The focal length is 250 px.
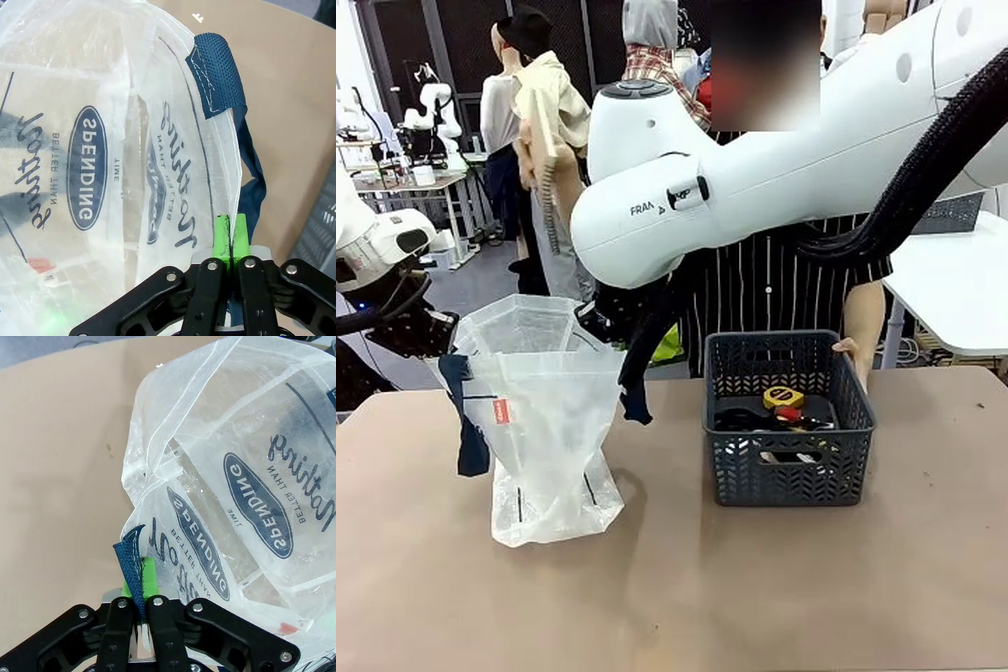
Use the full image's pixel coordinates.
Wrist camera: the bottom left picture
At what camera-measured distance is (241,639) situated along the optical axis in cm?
8.3

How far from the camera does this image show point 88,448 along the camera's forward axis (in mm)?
334

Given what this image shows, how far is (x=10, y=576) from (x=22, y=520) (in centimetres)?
8.8

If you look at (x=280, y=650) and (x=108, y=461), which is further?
(x=108, y=461)

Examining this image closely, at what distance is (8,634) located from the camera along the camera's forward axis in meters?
0.310

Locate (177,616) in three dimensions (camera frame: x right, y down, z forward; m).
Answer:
(0.005, 0.048, 0.102)

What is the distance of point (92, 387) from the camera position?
33.2cm

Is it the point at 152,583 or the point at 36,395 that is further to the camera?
the point at 36,395

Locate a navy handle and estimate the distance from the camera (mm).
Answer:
[132,570], 127 mm

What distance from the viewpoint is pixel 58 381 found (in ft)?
1.049

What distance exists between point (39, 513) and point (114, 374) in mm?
231

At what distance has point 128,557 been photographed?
13.2cm

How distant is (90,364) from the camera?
32.9 cm

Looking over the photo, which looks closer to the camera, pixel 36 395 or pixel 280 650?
pixel 280 650

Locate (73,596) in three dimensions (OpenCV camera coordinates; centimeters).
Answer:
(-13.6, 13.5, 33.3)

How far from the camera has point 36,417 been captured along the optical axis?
0.315 metres

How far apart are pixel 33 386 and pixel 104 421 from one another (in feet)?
0.409

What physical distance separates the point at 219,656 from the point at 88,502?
0.284 meters
